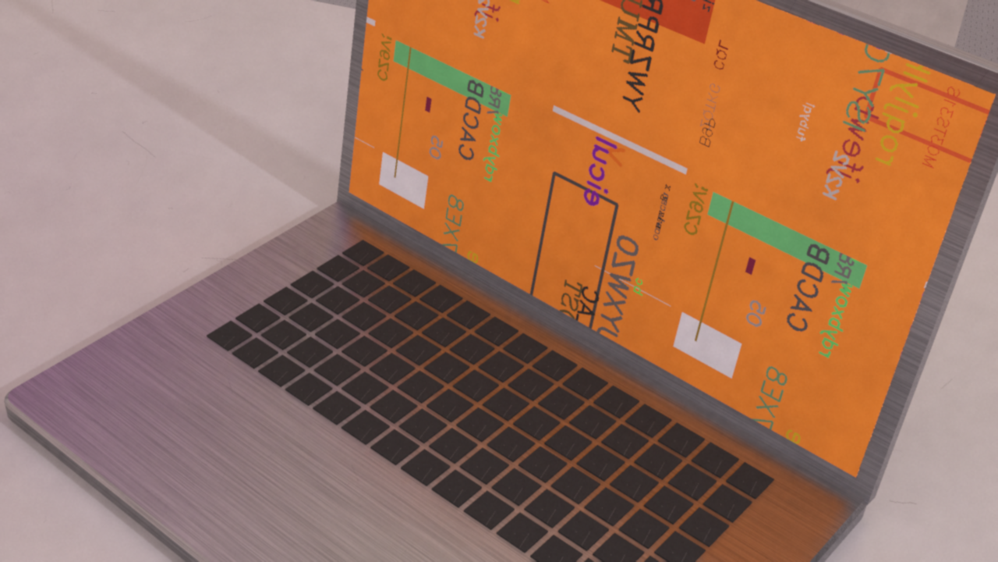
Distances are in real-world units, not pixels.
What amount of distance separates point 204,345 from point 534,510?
192 mm

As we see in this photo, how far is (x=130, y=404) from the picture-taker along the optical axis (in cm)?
65.4

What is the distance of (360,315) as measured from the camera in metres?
0.712

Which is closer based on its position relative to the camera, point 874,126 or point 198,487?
point 874,126

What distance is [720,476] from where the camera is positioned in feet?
2.086

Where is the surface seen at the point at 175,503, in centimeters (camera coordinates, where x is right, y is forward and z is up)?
(-14.2, 60.7, -9.7)

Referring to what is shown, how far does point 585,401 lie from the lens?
0.672 m

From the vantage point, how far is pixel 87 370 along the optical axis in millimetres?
671

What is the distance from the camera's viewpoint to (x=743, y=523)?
2.020ft

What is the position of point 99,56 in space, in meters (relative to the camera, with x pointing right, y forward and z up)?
(-0.267, 0.929, 0.150)

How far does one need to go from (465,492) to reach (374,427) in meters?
0.058

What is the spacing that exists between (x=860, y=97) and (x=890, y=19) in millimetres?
1374

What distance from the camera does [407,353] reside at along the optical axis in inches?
27.20

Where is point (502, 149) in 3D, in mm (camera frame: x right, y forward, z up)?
(2, 700, 66)

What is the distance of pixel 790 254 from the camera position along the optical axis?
612 mm

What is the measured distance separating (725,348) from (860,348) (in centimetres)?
6.9

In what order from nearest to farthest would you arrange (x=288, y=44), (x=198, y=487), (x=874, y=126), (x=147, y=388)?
(x=874, y=126), (x=198, y=487), (x=147, y=388), (x=288, y=44)

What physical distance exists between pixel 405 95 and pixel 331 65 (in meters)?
0.219

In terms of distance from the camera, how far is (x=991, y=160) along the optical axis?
1.773 ft

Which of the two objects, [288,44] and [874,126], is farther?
[288,44]

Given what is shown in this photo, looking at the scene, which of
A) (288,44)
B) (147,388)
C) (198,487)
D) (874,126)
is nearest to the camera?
(874,126)

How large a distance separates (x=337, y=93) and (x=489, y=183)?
0.230 m
